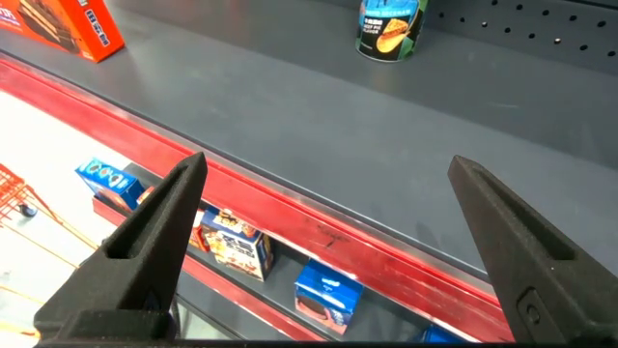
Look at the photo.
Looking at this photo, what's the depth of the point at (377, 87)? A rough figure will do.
Roughly 34 centimetres.

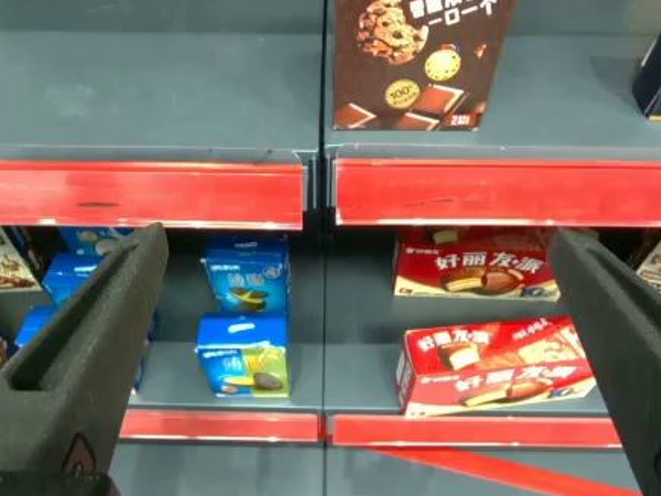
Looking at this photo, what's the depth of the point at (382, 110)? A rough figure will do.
Roughly 30 centimetres.

